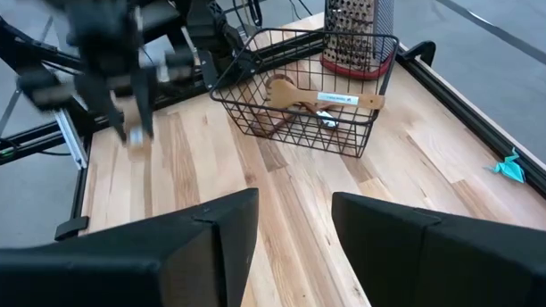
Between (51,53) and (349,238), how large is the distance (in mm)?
685

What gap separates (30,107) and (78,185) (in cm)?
252.9

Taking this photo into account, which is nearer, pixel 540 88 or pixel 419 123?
pixel 419 123

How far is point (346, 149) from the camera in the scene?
53.1 cm

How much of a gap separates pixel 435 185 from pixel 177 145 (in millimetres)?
494

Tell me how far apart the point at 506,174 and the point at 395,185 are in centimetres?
16.0

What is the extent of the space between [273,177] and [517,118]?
1.734m

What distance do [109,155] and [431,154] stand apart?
0.649 meters

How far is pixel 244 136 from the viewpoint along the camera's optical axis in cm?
59.8

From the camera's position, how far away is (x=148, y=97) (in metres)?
0.335

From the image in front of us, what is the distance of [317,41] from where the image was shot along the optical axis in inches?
28.72

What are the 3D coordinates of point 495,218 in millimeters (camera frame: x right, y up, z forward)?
(317, -92, 409)

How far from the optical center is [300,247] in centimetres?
43.7

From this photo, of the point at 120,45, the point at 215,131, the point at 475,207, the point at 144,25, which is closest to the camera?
the point at 120,45

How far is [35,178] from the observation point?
1.889 m

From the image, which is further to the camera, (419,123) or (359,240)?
(419,123)

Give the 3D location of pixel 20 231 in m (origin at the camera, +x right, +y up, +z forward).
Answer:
(-1.444, -0.445, 1.643)

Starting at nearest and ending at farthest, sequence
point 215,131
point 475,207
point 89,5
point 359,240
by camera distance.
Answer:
point 359,240 < point 89,5 < point 475,207 < point 215,131

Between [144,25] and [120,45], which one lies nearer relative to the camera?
[120,45]

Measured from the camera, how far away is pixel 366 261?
77 mm

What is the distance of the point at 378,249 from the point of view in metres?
0.071

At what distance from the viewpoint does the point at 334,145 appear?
542 millimetres

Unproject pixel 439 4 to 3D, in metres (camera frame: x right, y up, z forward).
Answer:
(1.397, 1.256, 2.408)
